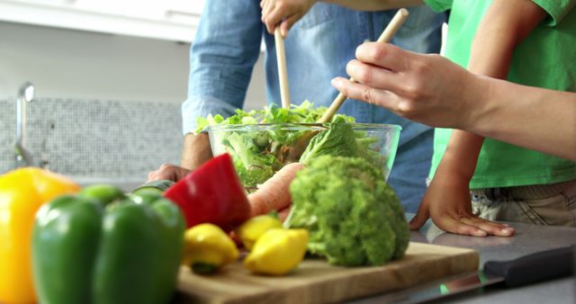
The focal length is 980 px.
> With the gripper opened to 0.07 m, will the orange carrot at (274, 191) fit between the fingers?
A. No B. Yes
B
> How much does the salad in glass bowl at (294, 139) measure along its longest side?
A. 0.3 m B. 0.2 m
A
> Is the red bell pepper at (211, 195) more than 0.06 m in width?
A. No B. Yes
B
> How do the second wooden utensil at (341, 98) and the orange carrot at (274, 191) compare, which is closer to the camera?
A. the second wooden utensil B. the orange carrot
B
